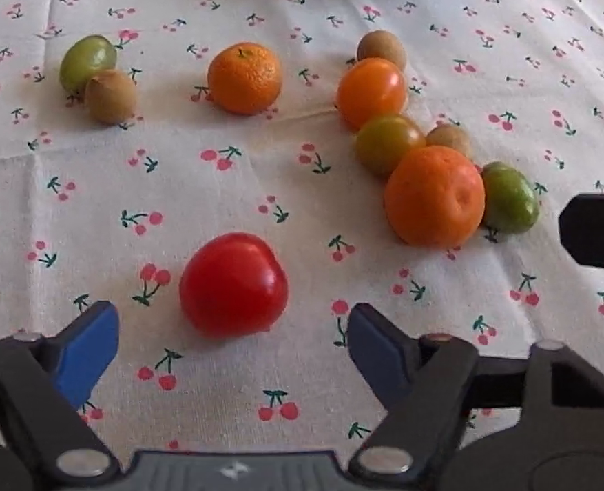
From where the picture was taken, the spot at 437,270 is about 21 centimetres away.
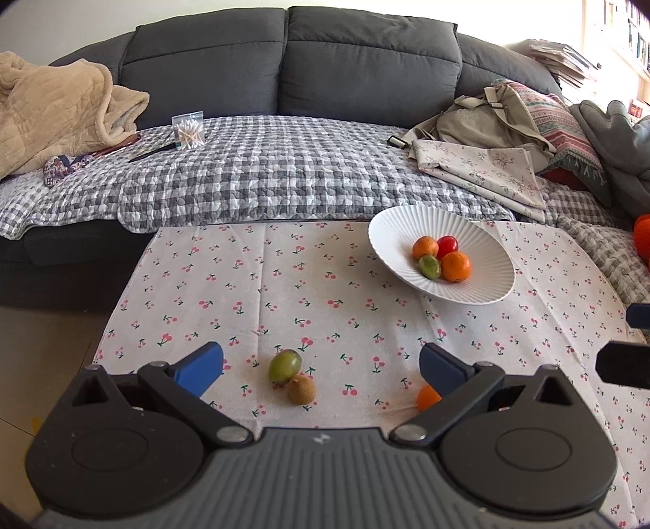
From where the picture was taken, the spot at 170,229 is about 45 centimetres away.
